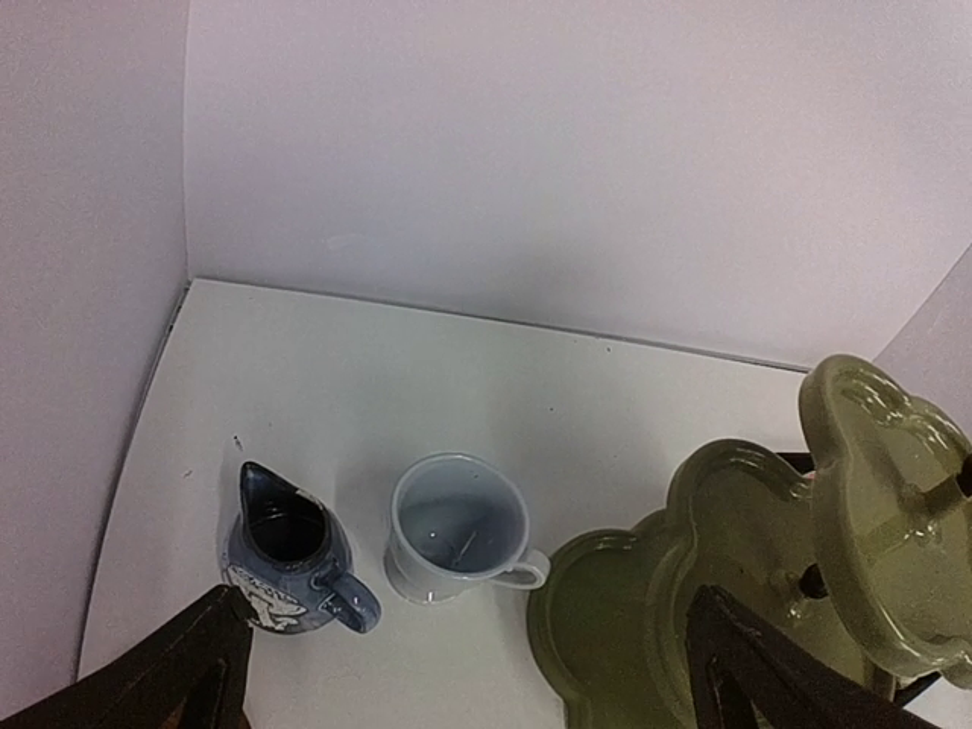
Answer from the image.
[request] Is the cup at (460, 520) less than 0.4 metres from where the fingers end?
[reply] yep
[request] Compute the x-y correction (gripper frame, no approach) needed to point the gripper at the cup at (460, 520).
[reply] left 0.008 metres / down 0.168 metres
